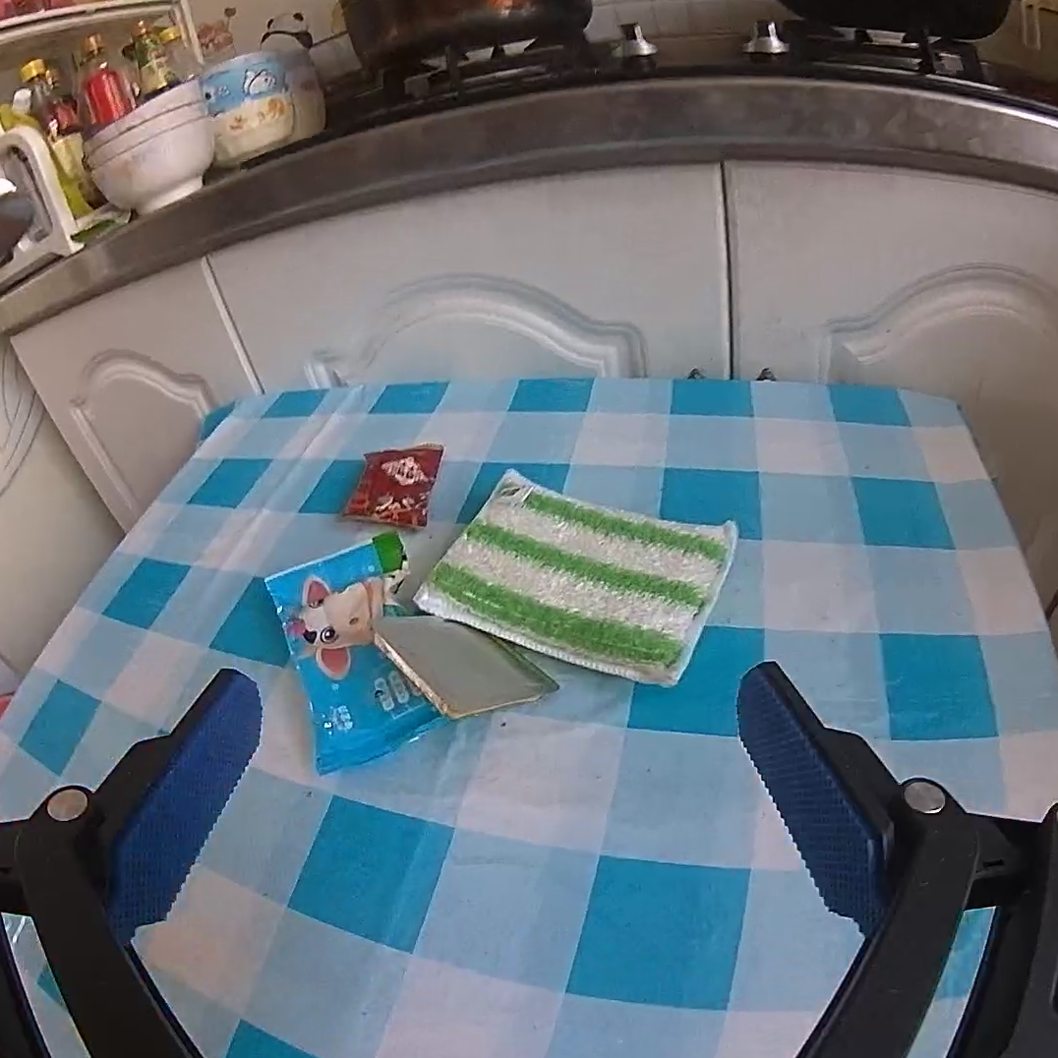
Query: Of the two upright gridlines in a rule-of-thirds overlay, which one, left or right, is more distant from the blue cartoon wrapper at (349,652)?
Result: Right
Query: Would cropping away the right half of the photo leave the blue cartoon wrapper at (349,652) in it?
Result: Yes
